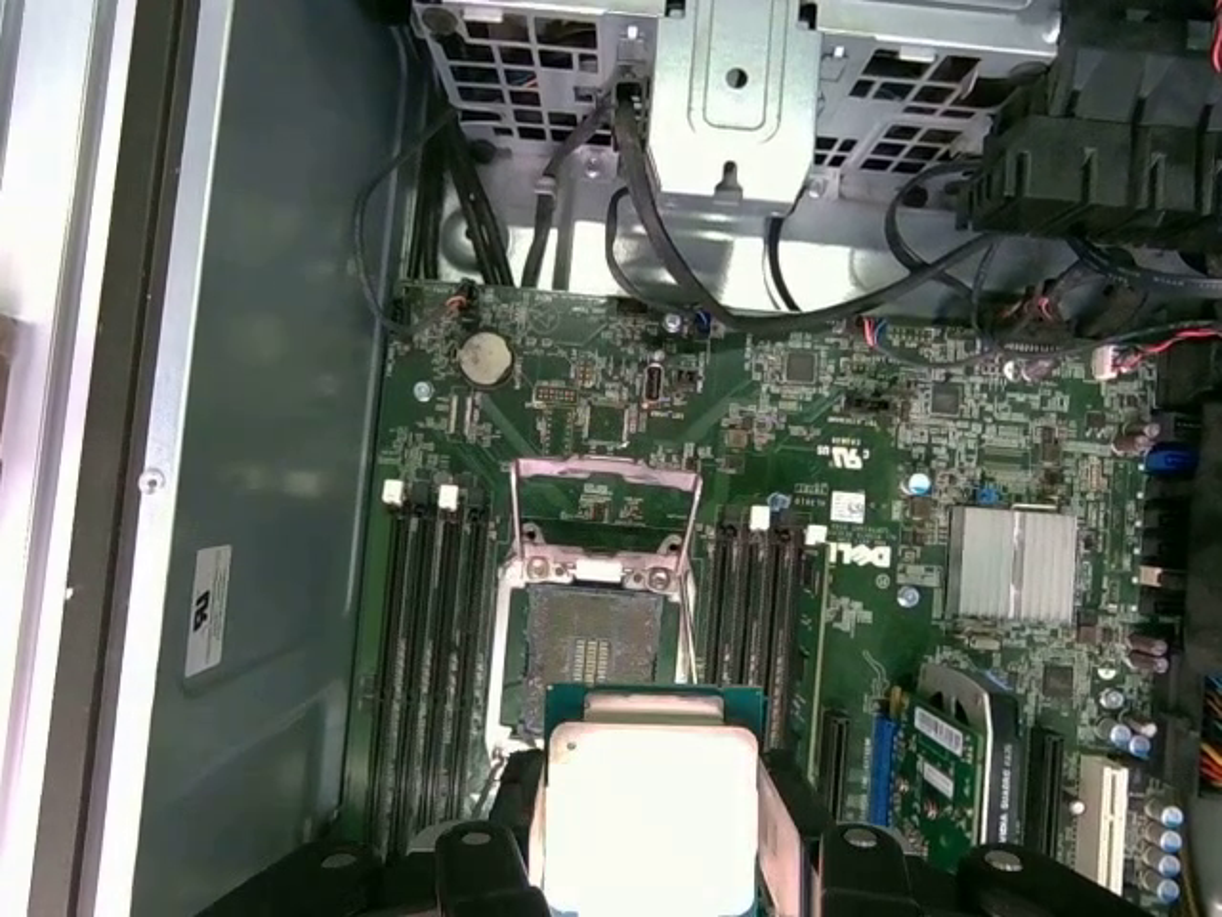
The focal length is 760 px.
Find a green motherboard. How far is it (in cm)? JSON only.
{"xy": [837, 457], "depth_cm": 29.7}
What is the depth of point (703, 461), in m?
0.30
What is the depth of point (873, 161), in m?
0.30
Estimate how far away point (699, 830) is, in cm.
15.1
